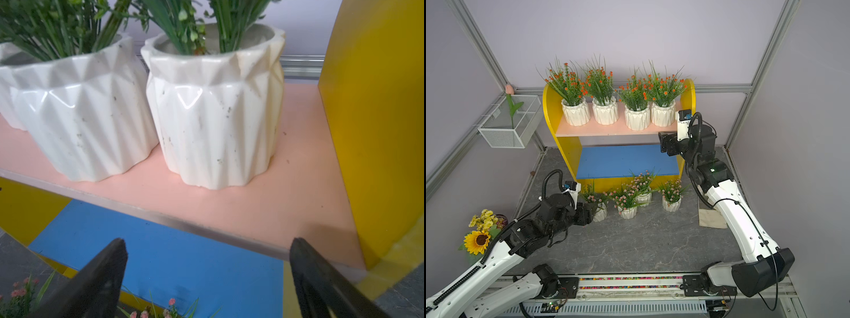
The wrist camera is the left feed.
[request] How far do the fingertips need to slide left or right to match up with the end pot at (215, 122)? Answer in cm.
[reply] right by 0.4 cm
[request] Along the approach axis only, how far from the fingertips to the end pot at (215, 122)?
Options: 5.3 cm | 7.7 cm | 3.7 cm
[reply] 3.7 cm
